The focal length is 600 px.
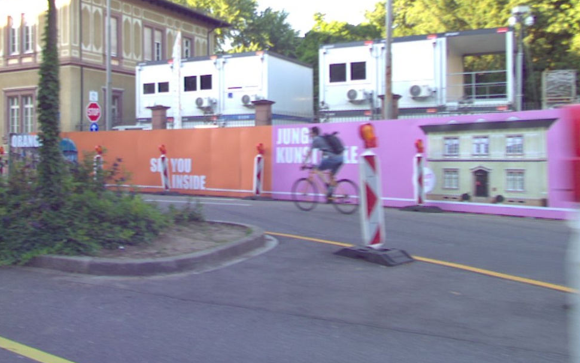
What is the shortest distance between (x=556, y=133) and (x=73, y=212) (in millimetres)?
8842

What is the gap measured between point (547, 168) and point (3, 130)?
28.4 metres

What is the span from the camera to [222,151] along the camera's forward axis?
17262 millimetres

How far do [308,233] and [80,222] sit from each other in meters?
3.45

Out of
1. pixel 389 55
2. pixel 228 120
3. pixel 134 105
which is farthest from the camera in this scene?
pixel 134 105

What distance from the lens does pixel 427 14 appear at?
36257 millimetres

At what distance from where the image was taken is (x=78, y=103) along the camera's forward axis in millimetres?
29649

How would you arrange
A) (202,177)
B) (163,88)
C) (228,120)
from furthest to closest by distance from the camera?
(163,88)
(228,120)
(202,177)

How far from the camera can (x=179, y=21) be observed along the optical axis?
38592 millimetres

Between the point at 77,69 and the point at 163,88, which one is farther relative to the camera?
the point at 163,88

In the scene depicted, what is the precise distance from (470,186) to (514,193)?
89 cm

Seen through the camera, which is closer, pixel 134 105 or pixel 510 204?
pixel 510 204

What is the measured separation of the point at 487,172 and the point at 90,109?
23259 millimetres

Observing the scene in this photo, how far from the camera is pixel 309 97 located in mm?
31908

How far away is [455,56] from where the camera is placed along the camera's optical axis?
26.8 metres

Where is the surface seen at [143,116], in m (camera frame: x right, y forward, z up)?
(-7.41, 29.48, 3.19)

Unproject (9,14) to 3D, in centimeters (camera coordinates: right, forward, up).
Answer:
(-1555, 3083, 904)

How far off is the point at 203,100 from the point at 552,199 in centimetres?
1854

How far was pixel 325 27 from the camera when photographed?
3458 cm

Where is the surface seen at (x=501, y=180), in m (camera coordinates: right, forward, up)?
(4.06, 12.57, 0.04)

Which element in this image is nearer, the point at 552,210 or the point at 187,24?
the point at 552,210

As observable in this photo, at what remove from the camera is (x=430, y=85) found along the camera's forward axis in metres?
24.2

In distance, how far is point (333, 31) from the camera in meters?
34.4
